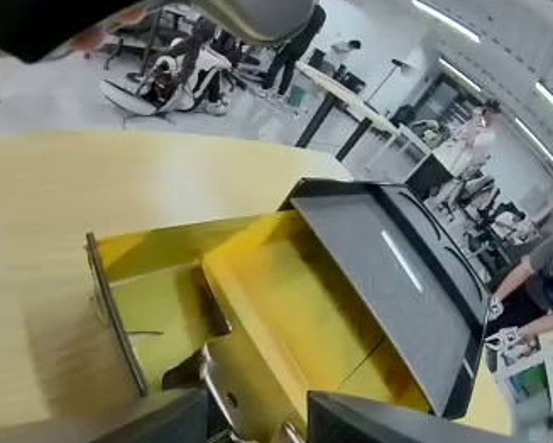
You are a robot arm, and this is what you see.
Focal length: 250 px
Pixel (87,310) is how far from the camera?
That's 0.454m.

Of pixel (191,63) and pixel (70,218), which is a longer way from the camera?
That would be pixel (191,63).

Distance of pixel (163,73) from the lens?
Maybe 4.891m.

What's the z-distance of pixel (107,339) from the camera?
Depth: 0.438m.

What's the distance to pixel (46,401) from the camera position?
Approximately 0.291m.

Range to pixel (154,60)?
Looks like 4.853m.

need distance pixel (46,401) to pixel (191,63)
Somewhere around 5.921m.

